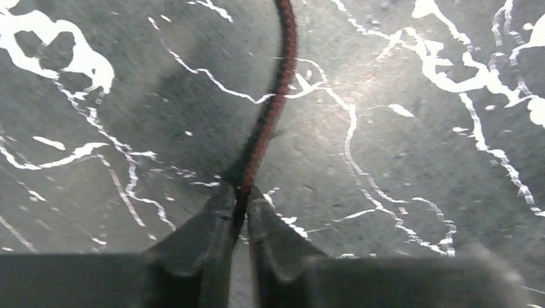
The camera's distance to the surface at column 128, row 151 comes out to 0.138 metres.
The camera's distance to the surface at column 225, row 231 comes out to 0.094 metres.
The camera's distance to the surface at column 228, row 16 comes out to 0.126 metres.
